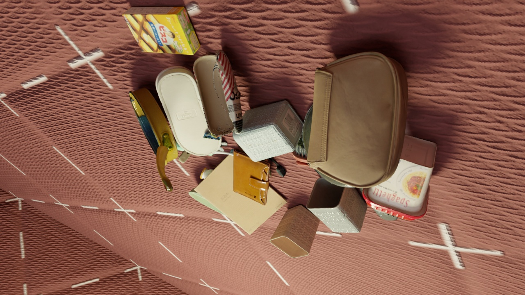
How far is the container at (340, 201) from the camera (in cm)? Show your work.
Opposite edges: (308, 199), (364, 217)
Physical span ~ 13.7 cm
Apparent span = sqrt((364 - 308)**2 + (217 - 199)**2) = 59 px
Focal length ~ 380 px
Distance from the camera = focal length * physical span / apparent span = 380 * 13.7 / 59 = 88.2 cm
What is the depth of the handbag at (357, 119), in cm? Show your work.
Opposite edges: (360, 52), (360, 188)
Physical span ~ 21.5 cm
Apparent span = 188 - 52 = 136 px
Distance from the camera = focal length * physical span / apparent span = 380 * 21.5 / 136 = 60.1 cm
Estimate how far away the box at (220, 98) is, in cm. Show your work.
Opposite edges: (209, 54), (229, 133)
Physical span ~ 15.9 cm
Apparent span = sqrt((229 - 209)**2 + (133 - 54)**2) = 81 px
Distance from the camera = focal length * physical span / apparent span = 380 * 15.9 / 81 = 74.6 cm
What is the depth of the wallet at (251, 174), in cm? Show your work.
Opposite edges: (234, 150), (265, 204)
Physical span ~ 15.6 cm
Apparent span = sqrt((265 - 234)**2 + (204 - 150)**2) = 62 px
Distance from the camera = focal length * physical span / apparent span = 380 * 15.6 / 62 = 95.6 cm
